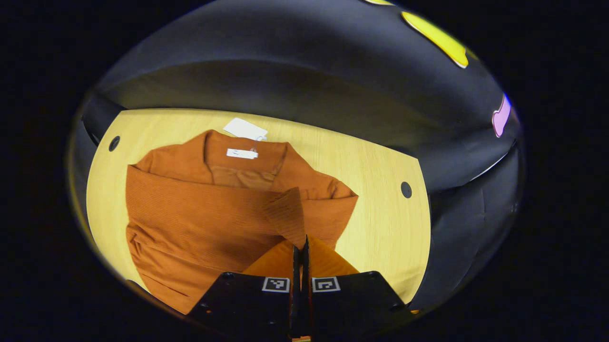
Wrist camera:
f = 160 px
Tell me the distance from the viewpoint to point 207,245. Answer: about 160 mm
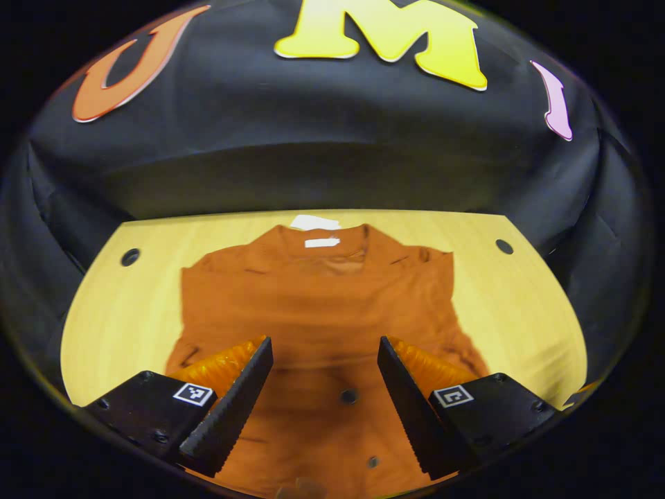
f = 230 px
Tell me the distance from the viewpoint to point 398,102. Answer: about 231 mm
